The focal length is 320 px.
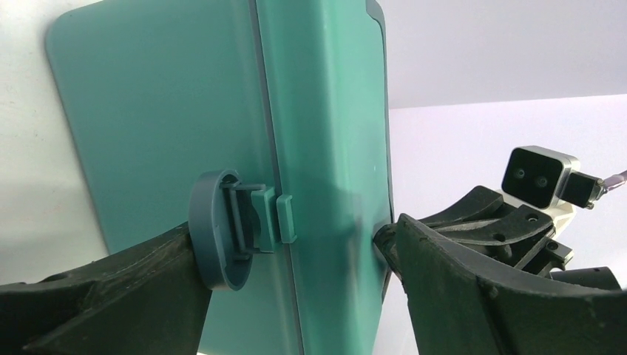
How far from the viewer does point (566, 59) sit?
660 mm

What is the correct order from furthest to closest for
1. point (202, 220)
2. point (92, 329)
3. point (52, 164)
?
point (52, 164)
point (202, 220)
point (92, 329)

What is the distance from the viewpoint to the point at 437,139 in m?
0.94

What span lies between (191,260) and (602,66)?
906 millimetres

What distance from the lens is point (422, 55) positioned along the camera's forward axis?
68.5 cm

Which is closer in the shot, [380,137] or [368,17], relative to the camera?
[368,17]

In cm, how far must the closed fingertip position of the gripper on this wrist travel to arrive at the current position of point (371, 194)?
4.7

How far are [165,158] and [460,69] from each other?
0.74 m

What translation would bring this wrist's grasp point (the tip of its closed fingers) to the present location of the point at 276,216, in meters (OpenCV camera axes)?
(-0.012, -0.002, -0.019)

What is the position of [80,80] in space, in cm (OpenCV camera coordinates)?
(-12.0, -5.1, 16.0)

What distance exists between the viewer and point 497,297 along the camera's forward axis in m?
0.06

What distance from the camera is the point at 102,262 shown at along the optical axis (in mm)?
87

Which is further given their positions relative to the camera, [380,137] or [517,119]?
[517,119]

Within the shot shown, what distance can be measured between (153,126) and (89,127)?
0.142 ft

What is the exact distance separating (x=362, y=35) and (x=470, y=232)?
145mm

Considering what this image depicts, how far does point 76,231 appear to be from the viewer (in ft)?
0.58

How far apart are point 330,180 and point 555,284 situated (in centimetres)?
8.0

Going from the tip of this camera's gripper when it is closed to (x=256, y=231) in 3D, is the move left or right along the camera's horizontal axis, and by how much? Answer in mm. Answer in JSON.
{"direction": "left", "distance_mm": 20}

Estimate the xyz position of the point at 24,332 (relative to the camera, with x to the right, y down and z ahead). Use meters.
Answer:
(-0.049, 0.025, 0.053)

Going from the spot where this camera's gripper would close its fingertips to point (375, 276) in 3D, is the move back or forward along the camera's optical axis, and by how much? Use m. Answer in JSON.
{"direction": "forward", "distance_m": 0.036}

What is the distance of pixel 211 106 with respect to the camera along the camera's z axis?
138mm

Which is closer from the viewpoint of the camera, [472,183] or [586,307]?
[586,307]

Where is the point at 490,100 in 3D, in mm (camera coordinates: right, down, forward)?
(479, -223, 883)

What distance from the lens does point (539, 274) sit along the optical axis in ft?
0.73

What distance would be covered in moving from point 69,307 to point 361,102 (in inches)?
5.22

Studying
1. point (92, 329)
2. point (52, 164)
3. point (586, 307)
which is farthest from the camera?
point (52, 164)

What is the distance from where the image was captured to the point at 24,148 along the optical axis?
155mm
